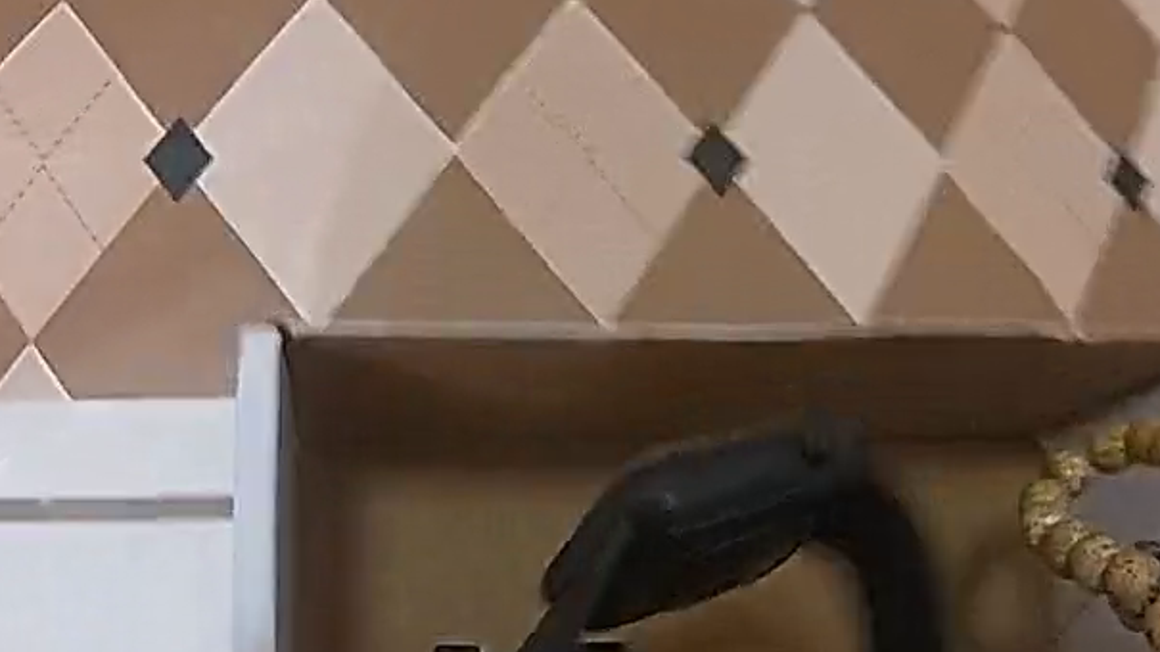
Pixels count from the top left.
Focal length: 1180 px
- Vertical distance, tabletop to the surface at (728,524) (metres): 0.110
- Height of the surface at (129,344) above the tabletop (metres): 0.000
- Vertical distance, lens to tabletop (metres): 0.234
